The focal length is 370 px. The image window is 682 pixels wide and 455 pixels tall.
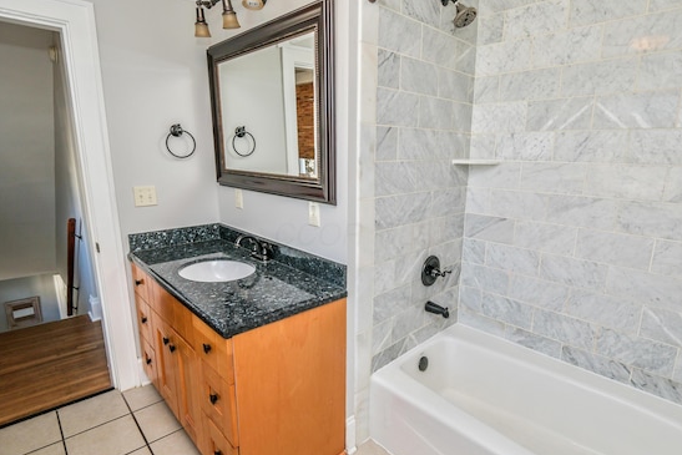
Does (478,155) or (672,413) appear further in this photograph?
(478,155)

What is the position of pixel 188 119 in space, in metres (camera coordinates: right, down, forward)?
(-0.89, -0.64, 2.23)

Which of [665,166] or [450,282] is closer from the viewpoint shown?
[665,166]

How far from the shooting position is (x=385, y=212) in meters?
1.60

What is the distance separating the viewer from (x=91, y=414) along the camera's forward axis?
201 cm

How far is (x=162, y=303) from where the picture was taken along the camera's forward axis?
1758 millimetres

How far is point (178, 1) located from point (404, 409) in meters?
2.40

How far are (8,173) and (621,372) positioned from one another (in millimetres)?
4695

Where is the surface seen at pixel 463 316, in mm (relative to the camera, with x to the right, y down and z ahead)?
(750, 542, 2222)

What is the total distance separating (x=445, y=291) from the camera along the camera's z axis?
82.1 inches

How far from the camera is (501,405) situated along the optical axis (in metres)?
1.90

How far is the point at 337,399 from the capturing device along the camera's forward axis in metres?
1.64

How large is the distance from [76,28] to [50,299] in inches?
197

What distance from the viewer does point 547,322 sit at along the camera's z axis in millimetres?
1853

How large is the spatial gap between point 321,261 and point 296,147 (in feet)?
1.76

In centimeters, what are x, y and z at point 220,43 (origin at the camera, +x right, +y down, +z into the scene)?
(-66, -101, 207)

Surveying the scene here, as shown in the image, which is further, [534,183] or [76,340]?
[76,340]

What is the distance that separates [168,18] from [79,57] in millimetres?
517

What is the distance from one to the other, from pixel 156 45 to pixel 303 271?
4.83ft

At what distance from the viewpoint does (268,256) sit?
1.97m

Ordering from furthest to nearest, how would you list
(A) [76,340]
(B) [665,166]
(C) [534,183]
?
(A) [76,340]
(C) [534,183]
(B) [665,166]

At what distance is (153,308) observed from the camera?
1895 millimetres

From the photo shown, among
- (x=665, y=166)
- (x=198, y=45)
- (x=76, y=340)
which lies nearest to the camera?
(x=665, y=166)
